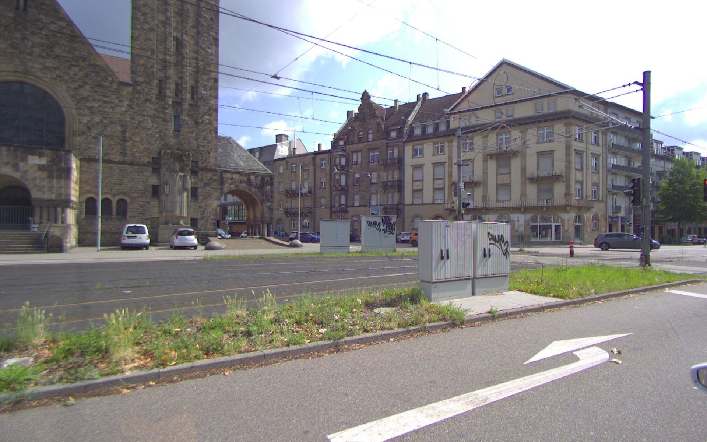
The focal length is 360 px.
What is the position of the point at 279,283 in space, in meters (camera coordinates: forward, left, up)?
(8.55, 1.80, -1.34)

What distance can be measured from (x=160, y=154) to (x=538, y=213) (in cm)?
4376

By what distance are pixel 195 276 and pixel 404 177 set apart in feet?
166

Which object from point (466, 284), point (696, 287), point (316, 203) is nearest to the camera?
point (466, 284)

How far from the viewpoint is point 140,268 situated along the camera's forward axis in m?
11.3

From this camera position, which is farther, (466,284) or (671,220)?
(671,220)

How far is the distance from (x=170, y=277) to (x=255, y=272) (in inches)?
86.5

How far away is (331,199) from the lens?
217 feet

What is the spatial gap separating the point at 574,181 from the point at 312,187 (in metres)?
42.5

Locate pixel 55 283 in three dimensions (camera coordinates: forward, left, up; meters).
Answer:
(8.05, 6.68, -1.28)

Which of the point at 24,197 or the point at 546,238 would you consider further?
the point at 546,238

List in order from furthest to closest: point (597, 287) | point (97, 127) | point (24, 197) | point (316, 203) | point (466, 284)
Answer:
point (316, 203) > point (97, 127) > point (24, 197) > point (597, 287) > point (466, 284)

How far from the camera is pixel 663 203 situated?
62588mm

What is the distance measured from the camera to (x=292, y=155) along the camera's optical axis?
235 ft

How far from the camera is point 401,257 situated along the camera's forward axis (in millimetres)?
16100

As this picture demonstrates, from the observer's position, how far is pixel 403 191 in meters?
58.0

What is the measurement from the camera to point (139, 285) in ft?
25.7

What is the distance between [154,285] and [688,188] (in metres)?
75.9

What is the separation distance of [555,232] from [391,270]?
45.4 metres

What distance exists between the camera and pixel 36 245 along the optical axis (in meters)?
22.9

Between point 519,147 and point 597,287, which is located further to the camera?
point 519,147

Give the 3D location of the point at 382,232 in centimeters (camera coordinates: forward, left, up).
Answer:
(2085, -151, -52)

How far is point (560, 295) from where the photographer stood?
7.02m
